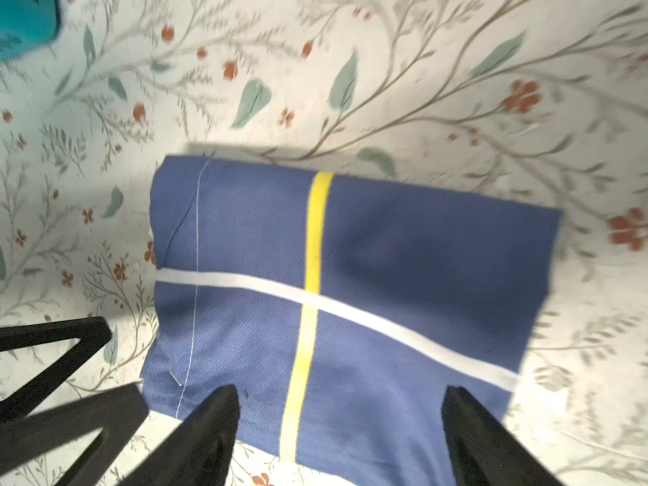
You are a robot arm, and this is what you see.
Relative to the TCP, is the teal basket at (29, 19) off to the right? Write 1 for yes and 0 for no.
0

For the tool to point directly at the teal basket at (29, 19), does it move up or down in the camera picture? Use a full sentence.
For the fingers to point right at the teal basket at (29, 19), the wrist-cam view says move up.

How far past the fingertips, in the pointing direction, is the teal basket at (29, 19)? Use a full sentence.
Along where the gripper points, the separation between its tips and the teal basket at (29, 19) is 18.1 centimeters.

